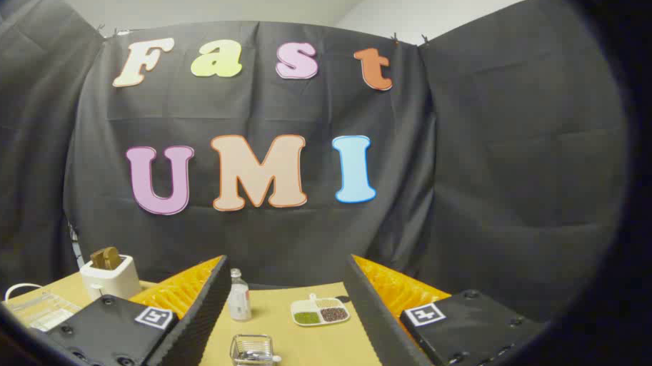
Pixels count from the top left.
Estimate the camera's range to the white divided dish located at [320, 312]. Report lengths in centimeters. roughly 58.2 centimeters
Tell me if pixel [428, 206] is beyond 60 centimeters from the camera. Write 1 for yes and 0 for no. 1
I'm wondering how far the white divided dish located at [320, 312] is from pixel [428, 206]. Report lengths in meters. roughly 0.734 meters
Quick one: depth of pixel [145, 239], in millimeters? roughly 697 millimeters
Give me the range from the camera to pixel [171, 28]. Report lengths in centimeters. roughly 77.0 centimeters
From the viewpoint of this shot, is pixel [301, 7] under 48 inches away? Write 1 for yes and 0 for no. 0
